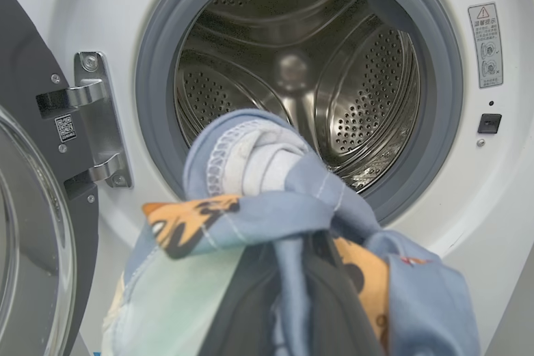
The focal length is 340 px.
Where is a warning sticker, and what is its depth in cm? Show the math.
Pixel: (483, 14)
Edge pixels: (481, 5), (493, 85)
Size in the image = sqrt((493 - 481)^2 + (85 - 5)^2) = 81 px
Physical size ≈ 8.1 cm
Distance from the camera = focal length * physical size / size in the image = 340 * 8.1 / 81 = 34.0 cm
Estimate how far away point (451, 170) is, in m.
0.38
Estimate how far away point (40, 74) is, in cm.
24.8
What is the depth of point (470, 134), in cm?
36.7
